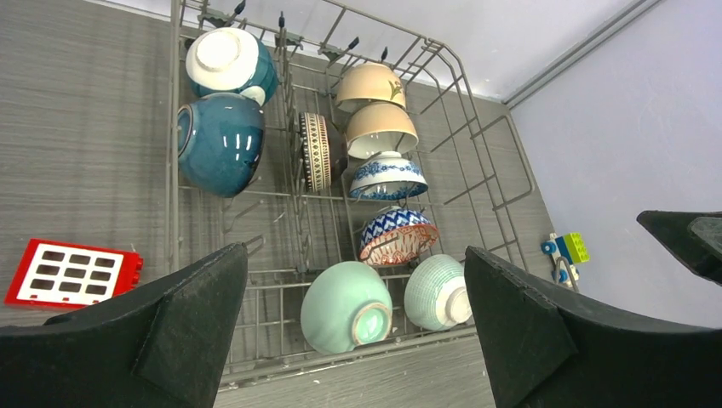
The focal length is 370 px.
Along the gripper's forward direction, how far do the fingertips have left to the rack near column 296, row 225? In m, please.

To be level with the rack near column 296, row 225, the gripper must still advance 0.215 m.

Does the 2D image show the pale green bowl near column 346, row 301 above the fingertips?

No.

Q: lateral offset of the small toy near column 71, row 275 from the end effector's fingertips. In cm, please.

I need to move sideways to line up with the small toy near column 71, row 275, and the move is 28.7 cm to the left.

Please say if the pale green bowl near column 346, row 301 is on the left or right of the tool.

In the photo, the pale green bowl near column 346, row 301 is found to the left of the gripper.

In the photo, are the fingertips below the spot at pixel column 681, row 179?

Yes.

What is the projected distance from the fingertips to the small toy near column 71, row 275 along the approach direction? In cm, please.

Counting only the direction the gripper points, the small toy near column 71, row 275 is ahead of the jaw tips by 9.8 cm.

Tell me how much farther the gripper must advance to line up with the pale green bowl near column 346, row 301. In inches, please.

Counting only the direction the gripper points, the pale green bowl near column 346, row 301 is ahead of the jaw tips by 4.0 in.

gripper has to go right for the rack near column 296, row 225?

No.

